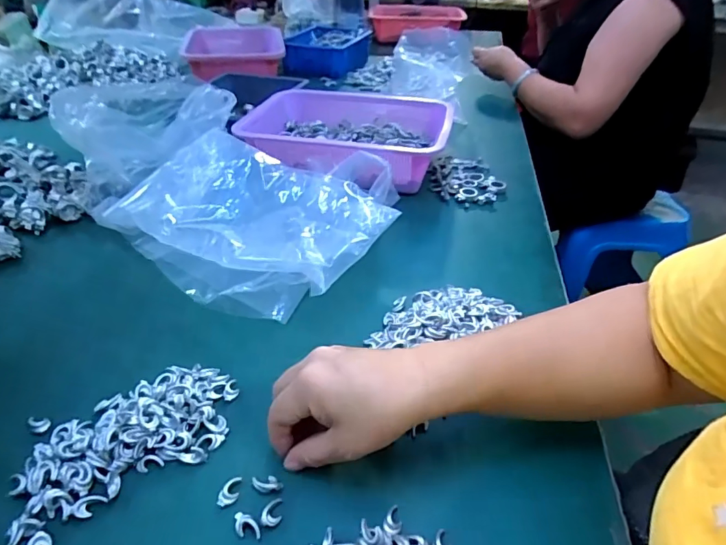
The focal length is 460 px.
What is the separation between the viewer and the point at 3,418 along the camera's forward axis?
1.195ft

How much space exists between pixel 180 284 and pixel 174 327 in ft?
0.238

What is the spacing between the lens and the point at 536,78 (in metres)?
0.890

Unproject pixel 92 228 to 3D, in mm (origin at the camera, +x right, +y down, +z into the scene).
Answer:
(-349, -57, 600)

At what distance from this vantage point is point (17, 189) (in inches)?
25.26

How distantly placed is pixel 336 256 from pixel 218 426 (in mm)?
184

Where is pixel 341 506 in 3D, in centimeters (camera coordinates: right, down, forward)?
(-1.4, 15.7, 31.2)

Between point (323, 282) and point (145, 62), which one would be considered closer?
point (323, 282)

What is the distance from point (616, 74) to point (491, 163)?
0.327m

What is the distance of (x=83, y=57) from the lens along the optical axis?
1.015 meters

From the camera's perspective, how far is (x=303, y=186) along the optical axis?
57.3cm

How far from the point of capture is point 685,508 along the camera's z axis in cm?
20.5

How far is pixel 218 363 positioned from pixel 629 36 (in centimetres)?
85.8

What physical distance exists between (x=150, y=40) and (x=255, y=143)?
79.1 centimetres

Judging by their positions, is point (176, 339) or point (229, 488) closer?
point (229, 488)

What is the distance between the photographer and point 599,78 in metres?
0.823

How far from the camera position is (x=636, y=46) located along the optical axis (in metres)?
0.785

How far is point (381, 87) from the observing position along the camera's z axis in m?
1.065

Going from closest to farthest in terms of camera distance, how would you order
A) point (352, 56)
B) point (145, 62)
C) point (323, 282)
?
point (323, 282)
point (145, 62)
point (352, 56)

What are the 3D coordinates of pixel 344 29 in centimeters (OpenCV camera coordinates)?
(-5.0, -66.3, 124.1)

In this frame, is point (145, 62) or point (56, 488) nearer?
point (56, 488)

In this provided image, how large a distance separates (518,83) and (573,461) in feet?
2.706

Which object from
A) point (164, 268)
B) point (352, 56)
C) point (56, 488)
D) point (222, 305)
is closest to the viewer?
point (56, 488)
